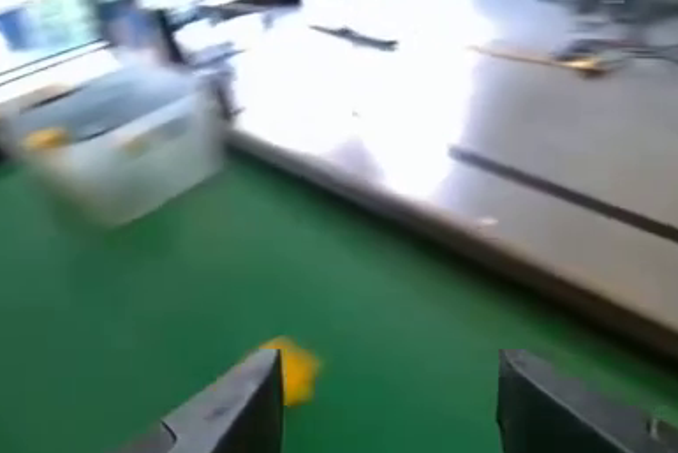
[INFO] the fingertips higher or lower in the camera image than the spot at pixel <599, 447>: higher
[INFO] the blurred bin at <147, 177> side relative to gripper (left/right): left
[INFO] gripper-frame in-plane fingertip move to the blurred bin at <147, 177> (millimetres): left 179 and down 40
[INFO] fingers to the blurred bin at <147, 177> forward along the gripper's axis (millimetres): 388
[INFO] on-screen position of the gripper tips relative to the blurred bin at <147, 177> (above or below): below
